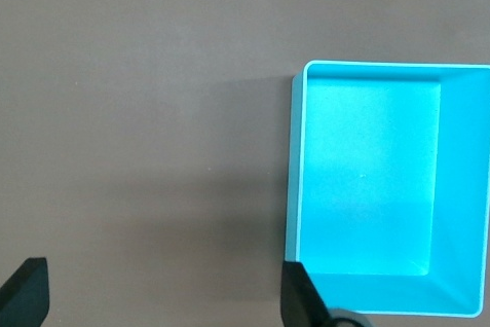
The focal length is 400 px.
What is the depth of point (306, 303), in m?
0.118
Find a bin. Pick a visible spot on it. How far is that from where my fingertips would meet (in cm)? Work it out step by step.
Where the fingertips would meet: at (168, 270), depth ≈ 16.4 cm
Bin: at (465, 186), depth ≈ 52.5 cm
Forward = object depth - fingertip depth = 52.5 - 16.4 = 36.1 cm
Right of the fingertips ≈ 37.2 cm
Down from the fingertips ≈ 2.1 cm
Distance = √(forward² + right² + down²) = √(36.1² + 37.2² + 2.1²) = 51.9 cm
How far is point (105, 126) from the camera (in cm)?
59.7
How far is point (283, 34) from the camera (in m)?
0.586
